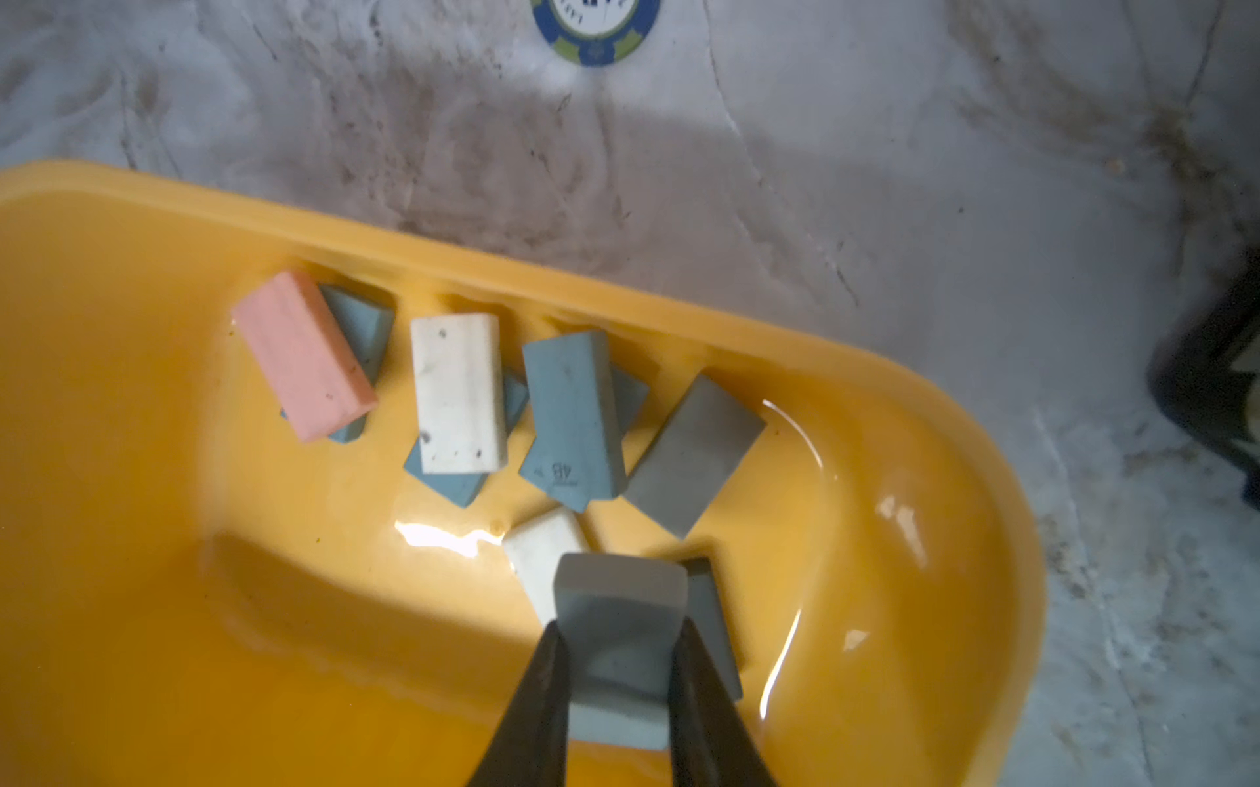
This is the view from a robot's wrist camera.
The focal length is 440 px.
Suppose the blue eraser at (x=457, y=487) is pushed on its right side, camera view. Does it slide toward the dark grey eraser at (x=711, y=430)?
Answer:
no
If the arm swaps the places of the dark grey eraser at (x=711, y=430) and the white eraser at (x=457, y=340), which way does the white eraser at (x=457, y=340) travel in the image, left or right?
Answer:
right
